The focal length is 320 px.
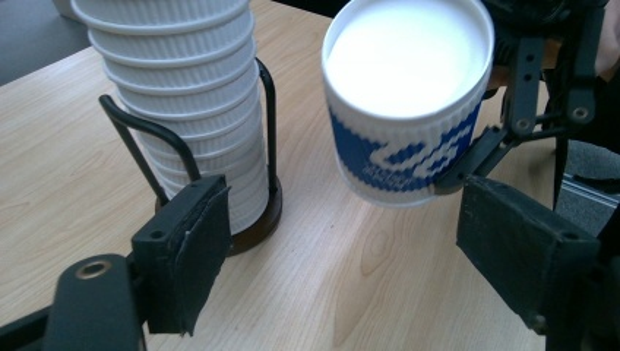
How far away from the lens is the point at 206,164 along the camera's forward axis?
0.605ft

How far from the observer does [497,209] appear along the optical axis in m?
0.080

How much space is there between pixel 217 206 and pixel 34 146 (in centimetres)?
33.7

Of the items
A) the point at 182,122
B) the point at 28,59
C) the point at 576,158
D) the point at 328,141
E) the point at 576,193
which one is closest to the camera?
the point at 182,122

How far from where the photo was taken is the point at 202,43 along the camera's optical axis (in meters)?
0.136

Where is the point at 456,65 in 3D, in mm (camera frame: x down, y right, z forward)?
(-43, 58, 124)

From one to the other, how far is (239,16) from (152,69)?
46 millimetres

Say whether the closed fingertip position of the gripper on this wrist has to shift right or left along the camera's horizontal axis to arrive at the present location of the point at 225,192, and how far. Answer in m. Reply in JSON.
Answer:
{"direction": "left", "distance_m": 0.035}

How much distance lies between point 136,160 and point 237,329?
13.7 cm

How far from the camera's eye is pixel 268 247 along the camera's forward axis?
0.256 m

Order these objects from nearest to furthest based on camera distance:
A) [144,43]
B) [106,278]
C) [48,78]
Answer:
1. [106,278]
2. [144,43]
3. [48,78]

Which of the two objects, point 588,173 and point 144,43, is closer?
point 144,43

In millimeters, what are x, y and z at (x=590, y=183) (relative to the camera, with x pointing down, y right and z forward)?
(32, 1028, 1147)

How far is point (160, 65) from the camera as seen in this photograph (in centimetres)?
13.5

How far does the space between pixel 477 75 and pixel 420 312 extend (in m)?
0.174

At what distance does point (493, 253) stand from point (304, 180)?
0.228 metres

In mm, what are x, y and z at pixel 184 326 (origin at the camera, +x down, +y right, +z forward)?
(33, -27, 69)

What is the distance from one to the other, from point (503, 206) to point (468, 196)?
0.015 meters

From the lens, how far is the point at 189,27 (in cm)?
12.8

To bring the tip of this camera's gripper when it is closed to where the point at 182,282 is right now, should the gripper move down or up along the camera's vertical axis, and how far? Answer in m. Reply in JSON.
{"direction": "down", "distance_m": 0.017}

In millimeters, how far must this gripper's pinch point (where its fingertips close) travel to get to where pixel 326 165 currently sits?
205

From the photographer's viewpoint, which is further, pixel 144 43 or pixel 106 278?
pixel 144 43

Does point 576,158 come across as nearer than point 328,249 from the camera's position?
No

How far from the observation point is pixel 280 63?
1.419ft

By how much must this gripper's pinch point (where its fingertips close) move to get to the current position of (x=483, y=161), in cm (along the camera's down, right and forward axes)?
(-1.3, 7.1, 3.6)

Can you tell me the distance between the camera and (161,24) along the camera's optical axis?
0.411 ft

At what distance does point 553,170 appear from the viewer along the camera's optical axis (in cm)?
32.8
